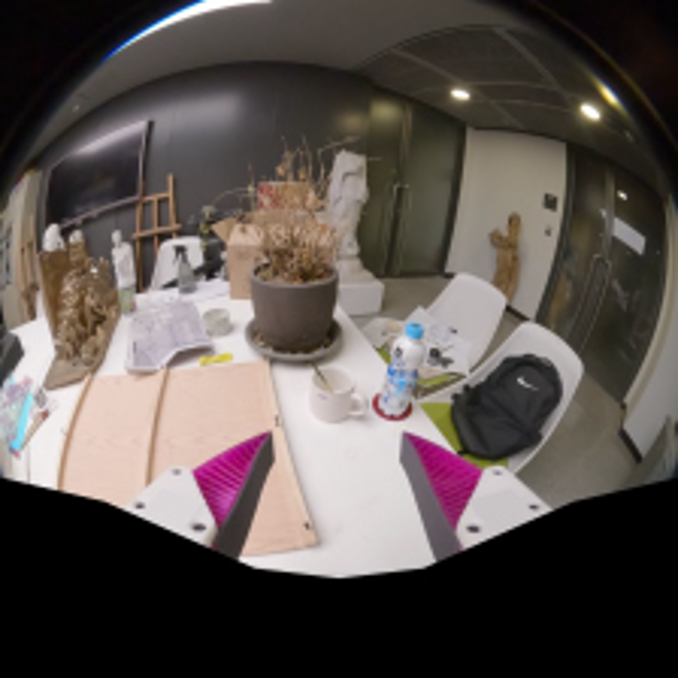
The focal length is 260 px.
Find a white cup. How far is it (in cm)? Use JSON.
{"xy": [340, 404], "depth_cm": 48.6}
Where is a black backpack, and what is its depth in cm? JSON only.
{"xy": [503, 416], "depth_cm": 77.5}
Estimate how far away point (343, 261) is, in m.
2.411
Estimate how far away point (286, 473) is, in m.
0.391
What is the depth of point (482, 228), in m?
3.251
